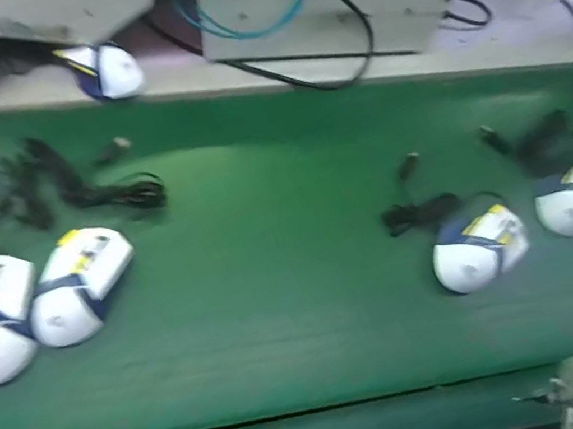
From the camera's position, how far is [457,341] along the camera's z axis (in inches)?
20.55

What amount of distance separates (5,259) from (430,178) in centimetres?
51.3

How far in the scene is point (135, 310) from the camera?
0.50 metres

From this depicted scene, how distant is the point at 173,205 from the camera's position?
535 mm

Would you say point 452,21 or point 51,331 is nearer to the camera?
point 51,331

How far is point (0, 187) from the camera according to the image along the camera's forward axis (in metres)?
0.50

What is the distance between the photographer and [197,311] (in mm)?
530

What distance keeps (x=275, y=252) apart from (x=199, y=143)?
0.879 ft

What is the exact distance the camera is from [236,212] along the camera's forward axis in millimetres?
561

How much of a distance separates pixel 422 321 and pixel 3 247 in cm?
47.3

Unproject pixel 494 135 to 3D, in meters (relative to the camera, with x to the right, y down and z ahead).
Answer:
(0.278, -0.106, 0.586)

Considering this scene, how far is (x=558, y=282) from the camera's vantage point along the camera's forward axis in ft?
1.82

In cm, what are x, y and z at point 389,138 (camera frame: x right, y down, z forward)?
(14.7, -10.8, 62.4)

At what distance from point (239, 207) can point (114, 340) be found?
0.21 m

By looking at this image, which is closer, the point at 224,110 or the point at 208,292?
the point at 208,292

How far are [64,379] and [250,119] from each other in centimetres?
45.2

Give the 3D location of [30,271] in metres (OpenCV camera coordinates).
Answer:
(-0.262, 0.059, 0.448)

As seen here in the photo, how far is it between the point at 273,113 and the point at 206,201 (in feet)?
0.73

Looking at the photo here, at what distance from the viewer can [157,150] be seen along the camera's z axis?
709 mm

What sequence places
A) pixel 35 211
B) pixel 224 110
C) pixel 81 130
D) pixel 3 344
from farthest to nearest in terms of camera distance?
pixel 224 110 > pixel 81 130 > pixel 35 211 > pixel 3 344

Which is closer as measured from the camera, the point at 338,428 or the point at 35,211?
the point at 338,428

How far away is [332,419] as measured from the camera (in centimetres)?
43.7

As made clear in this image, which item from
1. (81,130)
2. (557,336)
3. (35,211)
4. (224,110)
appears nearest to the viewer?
(35,211)
